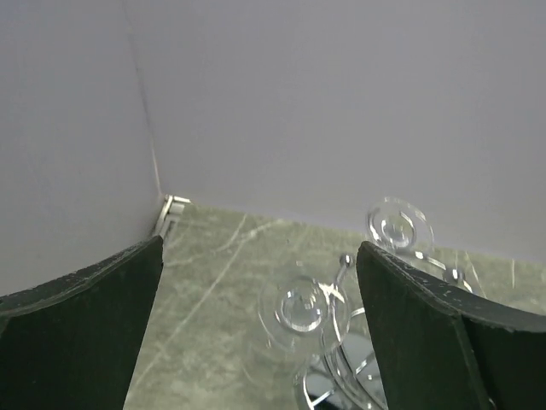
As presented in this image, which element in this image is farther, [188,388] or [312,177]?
[312,177]

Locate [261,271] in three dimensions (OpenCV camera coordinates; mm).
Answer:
(-17, 106, 552)

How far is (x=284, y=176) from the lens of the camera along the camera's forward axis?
0.565 meters

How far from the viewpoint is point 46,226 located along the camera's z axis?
32.1 cm

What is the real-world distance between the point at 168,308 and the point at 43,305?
1.480 feet

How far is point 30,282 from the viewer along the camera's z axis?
1.018 feet

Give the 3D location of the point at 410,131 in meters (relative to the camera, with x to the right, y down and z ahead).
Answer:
(0.197, -0.107, 0.473)

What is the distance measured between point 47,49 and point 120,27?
0.137 meters

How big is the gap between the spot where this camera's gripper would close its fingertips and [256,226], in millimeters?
461

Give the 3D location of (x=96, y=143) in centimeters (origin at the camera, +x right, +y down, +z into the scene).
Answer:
(-20.4, -7.5, 38.6)

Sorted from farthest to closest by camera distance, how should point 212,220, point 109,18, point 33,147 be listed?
point 212,220 → point 109,18 → point 33,147

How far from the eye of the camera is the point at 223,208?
627 millimetres

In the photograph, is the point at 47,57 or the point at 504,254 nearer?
the point at 47,57

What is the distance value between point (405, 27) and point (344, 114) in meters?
0.127

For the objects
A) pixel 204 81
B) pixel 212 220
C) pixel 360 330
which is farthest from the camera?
pixel 212 220

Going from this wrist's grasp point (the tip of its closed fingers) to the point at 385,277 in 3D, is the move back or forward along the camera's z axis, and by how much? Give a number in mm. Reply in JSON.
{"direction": "back", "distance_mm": 38}

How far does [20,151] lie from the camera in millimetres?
276

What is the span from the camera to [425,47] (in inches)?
15.38

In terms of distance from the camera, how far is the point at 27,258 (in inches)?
11.90

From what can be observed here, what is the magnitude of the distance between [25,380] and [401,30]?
441mm

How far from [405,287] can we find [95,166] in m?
0.395

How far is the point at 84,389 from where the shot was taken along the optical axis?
3.50 inches

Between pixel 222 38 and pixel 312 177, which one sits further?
pixel 312 177

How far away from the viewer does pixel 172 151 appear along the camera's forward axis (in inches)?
22.08

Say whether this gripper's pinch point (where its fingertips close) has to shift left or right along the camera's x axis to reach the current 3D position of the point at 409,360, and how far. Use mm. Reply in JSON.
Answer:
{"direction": "right", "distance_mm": 44}

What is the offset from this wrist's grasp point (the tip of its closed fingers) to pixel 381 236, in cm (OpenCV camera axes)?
(11.1, 1.0, 17.0)

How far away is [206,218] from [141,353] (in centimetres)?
24.5
